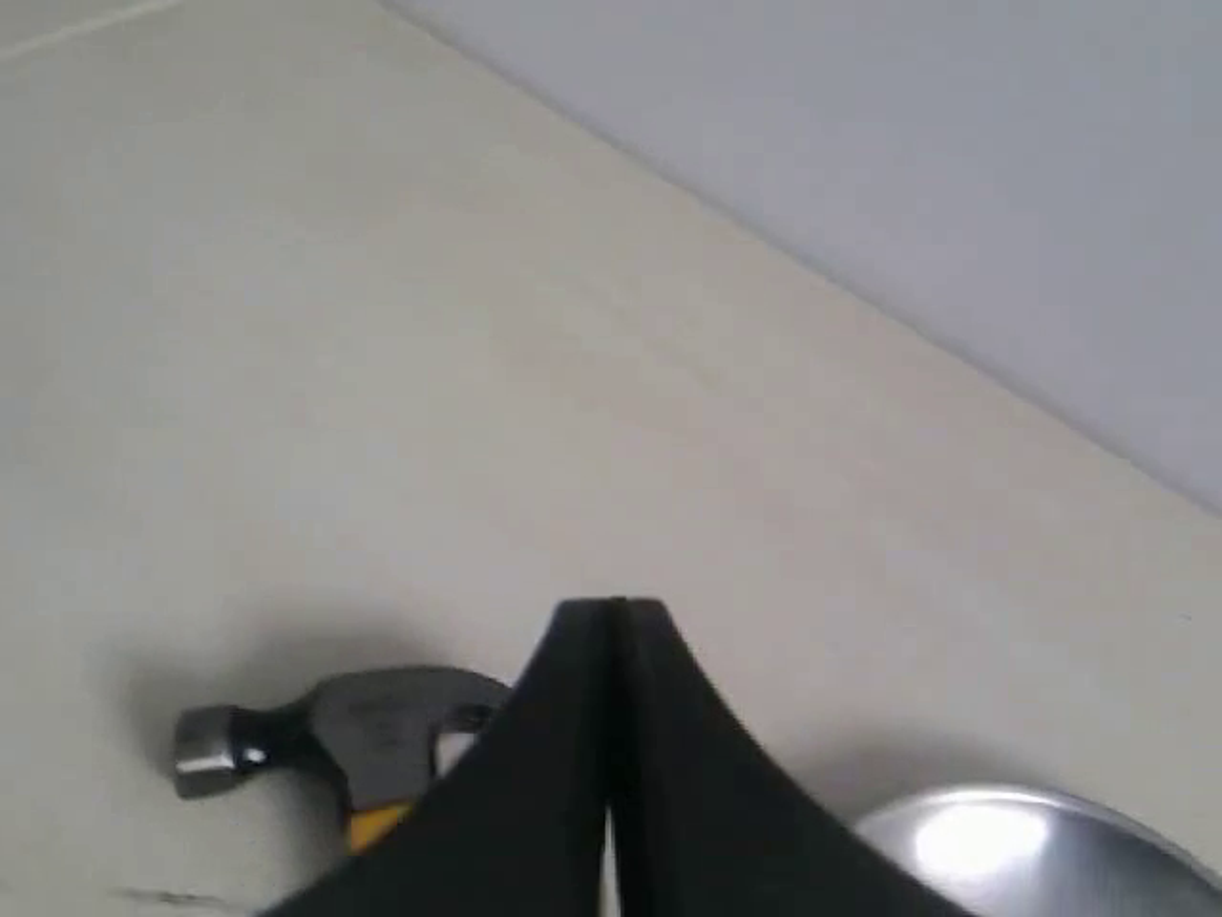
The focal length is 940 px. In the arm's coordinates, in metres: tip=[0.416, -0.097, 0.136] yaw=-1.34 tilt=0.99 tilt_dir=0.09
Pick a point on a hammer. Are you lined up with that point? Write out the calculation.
Hammer: at (367, 730)
Spot straight below the gripper: (475, 891)
Error right in the image ≈ -0.033 m
Error up in the image ≈ 0.034 m
Image right, in the arm's axes = (cos(yaw), sin(yaw)) = (cos(-1.34), sin(-1.34)) = (0.229, -0.973)
Image up, in the arm's axes = (-sin(yaw), cos(yaw)) = (0.973, 0.229)
Move = error right * image right + error up * image up = -0.033 * (0.229, -0.973) + 0.034 * (0.973, 0.229) = (0.026, 0.040) m
New position = tip + move = (0.416, -0.097) + (0.026, 0.040) = (0.442, -0.057) m
Length of the move = sqrt(0.026^2 + 0.040^2) = 0.048 m
Lined up (within 0.02 m)? 0.048 >= 0.02, so no
